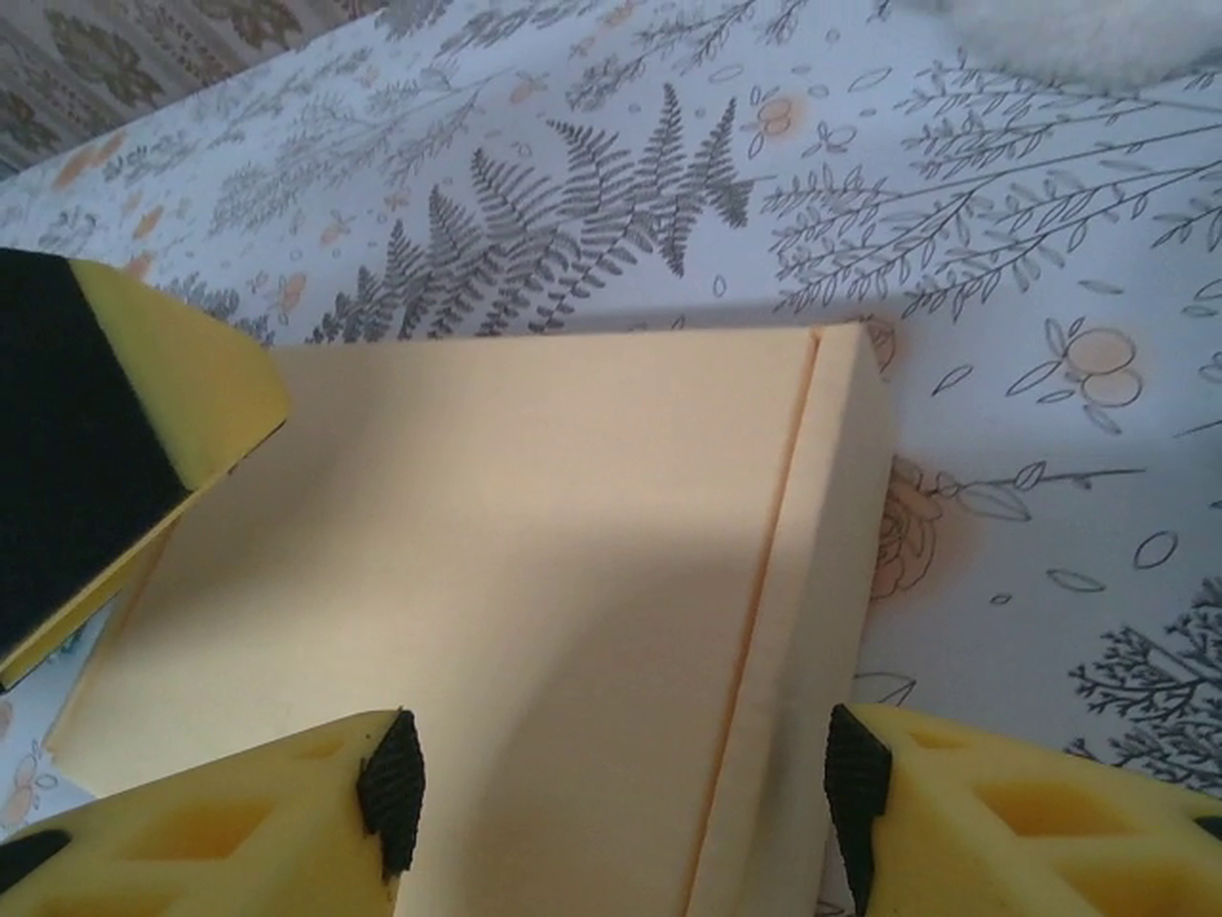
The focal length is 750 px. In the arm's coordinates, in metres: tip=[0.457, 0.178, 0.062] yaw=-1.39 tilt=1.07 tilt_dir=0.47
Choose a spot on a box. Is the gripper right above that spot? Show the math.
Box: pixel (497, 535)
Spot straight below the gripper: (640, 747)
Gap right in the image ≈ -0.023 m
Gap up in the image ≈ 0.035 m
Image right, in the arm's axes = (cos(yaw), sin(yaw)) = (cos(-1.39), sin(-1.39)) = (0.180, -0.984)
Image up, in the arm's axes = (-sin(yaw), cos(yaw)) = (0.984, 0.180)
Move = gap right × image right + gap up × image up = -0.023 × (0.180, -0.984) + 0.035 × (0.984, 0.180) = (0.030, 0.029) m
Target = tip + move = (0.457, 0.178) + (0.030, 0.029) = (0.487, 0.207) m
Length of the move = √(0.030² + 0.029²) = 0.042 m
Lined up (within 0.02 m)? 0.042 ≥ 0.02, so no
